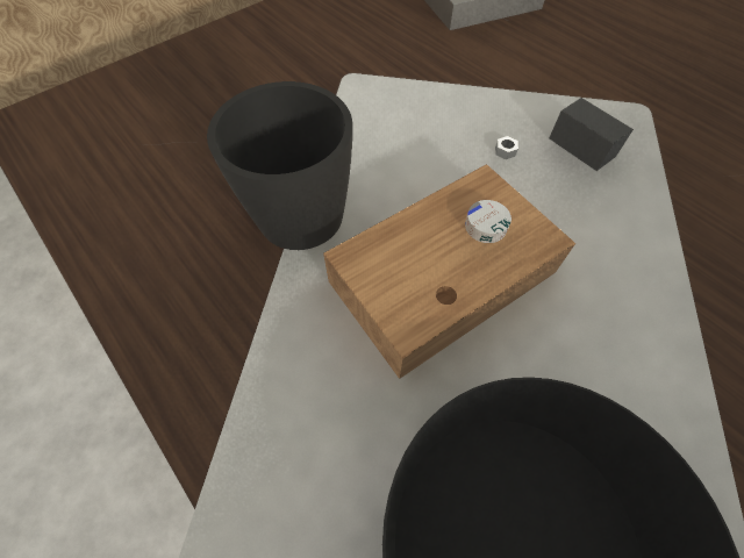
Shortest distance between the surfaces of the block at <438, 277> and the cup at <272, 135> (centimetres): 2.3
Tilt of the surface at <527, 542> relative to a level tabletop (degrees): 0
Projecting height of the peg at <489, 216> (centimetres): 1.0
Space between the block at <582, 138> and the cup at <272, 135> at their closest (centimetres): 18.1
